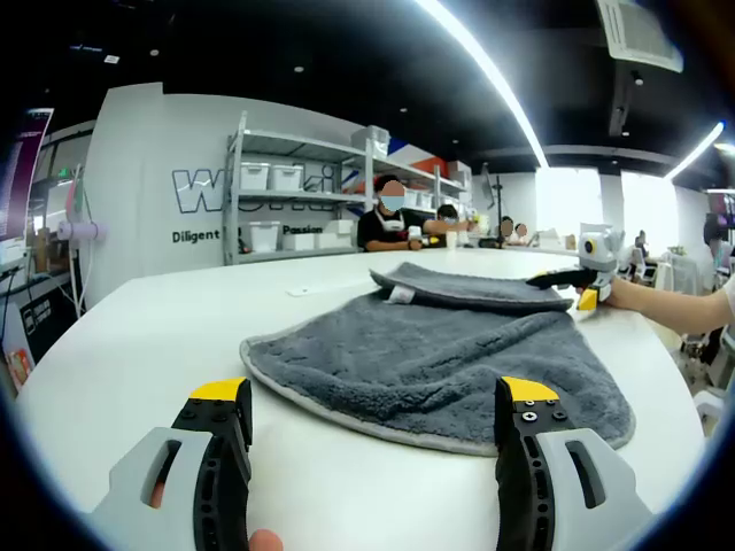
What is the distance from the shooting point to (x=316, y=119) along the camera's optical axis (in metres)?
2.786

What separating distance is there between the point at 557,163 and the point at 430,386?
20.678 ft

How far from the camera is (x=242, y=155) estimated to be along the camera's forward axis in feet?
7.088

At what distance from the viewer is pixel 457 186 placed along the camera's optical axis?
4.471 metres

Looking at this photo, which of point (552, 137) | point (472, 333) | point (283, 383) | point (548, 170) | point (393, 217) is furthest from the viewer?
point (548, 170)

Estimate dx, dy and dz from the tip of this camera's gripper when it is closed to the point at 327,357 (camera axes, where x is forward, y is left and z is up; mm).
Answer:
(68, 34, -18)

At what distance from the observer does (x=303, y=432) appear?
120 millimetres

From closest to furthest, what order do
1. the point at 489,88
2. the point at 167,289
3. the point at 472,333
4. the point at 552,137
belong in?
1. the point at 472,333
2. the point at 167,289
3. the point at 489,88
4. the point at 552,137

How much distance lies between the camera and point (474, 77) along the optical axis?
6.957ft

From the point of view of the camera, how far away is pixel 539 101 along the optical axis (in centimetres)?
227.9

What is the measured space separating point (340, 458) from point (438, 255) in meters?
1.182

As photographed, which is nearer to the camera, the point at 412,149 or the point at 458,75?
the point at 458,75

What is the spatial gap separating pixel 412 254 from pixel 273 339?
1.134 metres

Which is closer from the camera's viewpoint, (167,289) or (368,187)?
(167,289)

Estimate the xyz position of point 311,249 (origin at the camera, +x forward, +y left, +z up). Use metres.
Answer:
(2.385, 0.601, 0.254)

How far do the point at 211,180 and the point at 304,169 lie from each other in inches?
47.21

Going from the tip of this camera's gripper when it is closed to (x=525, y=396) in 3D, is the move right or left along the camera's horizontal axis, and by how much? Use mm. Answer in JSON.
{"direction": "right", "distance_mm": 66}

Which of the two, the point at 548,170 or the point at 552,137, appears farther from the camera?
the point at 548,170

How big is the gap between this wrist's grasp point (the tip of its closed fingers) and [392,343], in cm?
10.3

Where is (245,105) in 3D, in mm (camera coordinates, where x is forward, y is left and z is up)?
(2077, 1503, 2017)

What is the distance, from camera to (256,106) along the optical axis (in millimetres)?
2181

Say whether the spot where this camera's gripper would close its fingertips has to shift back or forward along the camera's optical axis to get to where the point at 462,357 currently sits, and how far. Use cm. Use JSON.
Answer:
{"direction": "forward", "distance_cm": 5.5}

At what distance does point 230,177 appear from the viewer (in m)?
2.088

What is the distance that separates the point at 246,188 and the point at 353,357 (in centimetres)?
211.0

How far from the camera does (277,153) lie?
7.855 ft

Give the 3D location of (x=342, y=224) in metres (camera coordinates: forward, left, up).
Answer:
(2.620, 0.318, 0.554)

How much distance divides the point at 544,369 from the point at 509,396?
111mm
